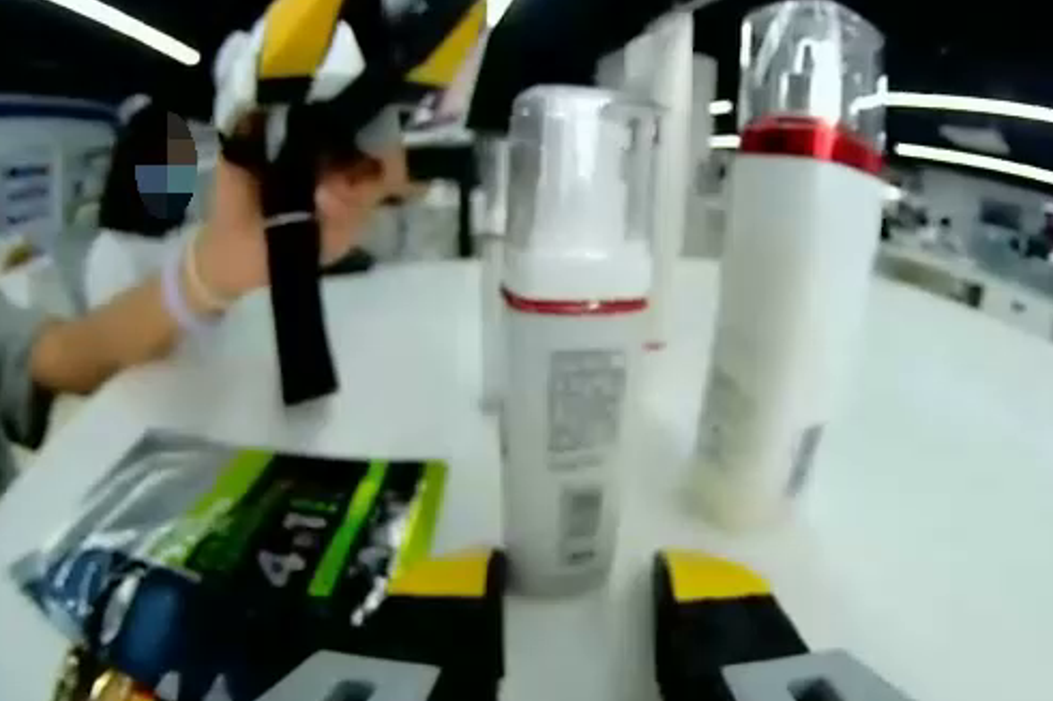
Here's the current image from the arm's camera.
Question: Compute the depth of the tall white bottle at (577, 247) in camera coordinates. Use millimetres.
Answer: Close to 84 millimetres.

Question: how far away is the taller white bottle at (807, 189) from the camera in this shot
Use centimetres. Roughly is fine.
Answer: It's 10 centimetres away.

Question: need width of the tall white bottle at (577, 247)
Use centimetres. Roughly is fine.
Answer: Approximately 3 centimetres.

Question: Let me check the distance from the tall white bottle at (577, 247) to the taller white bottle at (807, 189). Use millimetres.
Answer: 67 millimetres

